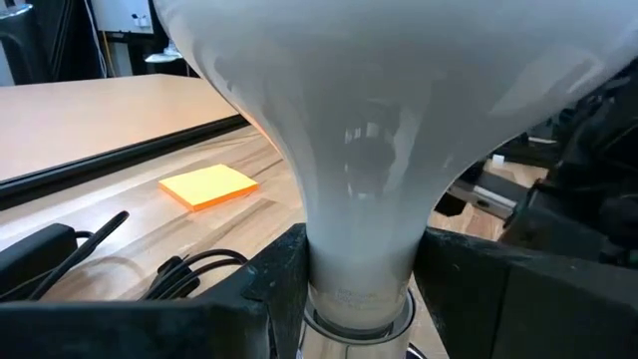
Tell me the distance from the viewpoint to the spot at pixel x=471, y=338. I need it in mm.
Roughly 71mm.

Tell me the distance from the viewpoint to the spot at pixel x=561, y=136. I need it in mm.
Roughly 142mm.

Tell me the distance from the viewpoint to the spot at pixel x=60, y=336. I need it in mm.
Roughly 35mm.

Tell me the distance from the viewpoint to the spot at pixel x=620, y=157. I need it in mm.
Roughly 120mm.

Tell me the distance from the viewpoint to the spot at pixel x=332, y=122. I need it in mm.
Roughly 62mm.

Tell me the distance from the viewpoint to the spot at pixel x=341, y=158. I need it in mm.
Roughly 67mm.

